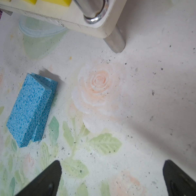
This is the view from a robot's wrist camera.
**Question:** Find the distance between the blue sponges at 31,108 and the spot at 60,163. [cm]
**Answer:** 10.9 cm

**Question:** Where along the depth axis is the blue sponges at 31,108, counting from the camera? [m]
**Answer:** 0.223 m

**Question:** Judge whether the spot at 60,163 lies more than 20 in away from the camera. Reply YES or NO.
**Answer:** NO

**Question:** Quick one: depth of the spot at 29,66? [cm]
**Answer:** 31.3 cm

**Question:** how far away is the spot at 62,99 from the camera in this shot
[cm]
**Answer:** 22.6 cm

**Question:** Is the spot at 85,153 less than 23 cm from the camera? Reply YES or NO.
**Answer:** YES

